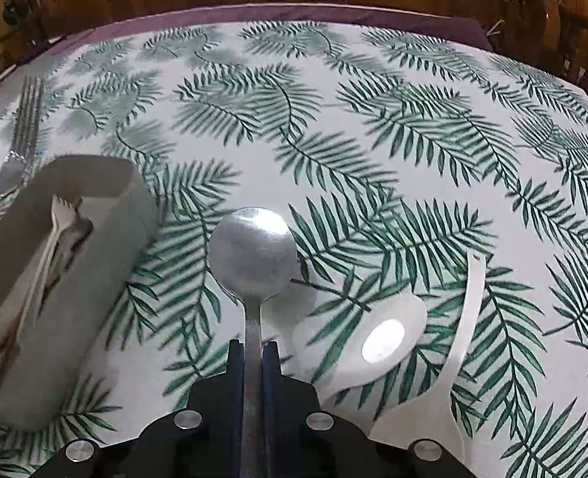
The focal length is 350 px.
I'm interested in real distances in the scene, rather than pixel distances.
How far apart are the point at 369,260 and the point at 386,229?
0.031 m

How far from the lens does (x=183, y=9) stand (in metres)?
1.143

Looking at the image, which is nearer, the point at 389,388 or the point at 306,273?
the point at 389,388

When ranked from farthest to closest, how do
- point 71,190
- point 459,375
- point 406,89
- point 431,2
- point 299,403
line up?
point 431,2, point 406,89, point 71,190, point 459,375, point 299,403

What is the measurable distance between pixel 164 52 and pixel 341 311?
540 mm

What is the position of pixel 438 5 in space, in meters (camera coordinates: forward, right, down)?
(0.877, 0.496, -0.769)

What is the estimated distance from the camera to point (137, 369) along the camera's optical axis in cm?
19.0

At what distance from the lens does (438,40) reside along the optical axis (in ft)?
1.580

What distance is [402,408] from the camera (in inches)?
6.51

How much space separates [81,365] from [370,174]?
26.3 cm

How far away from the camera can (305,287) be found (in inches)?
8.65

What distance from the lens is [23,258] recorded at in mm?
240

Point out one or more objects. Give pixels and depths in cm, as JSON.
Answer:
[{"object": "metal spoon", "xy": [253, 254], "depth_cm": 15.7}, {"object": "white plastic spoon", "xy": [373, 338], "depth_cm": 19.4}]

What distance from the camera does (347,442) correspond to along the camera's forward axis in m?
0.070

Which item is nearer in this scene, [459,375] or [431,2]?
[459,375]

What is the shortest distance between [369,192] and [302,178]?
5.6 centimetres

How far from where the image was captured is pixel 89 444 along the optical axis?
58 millimetres

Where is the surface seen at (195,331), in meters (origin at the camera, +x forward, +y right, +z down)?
(0.204, -0.061, 0.057)
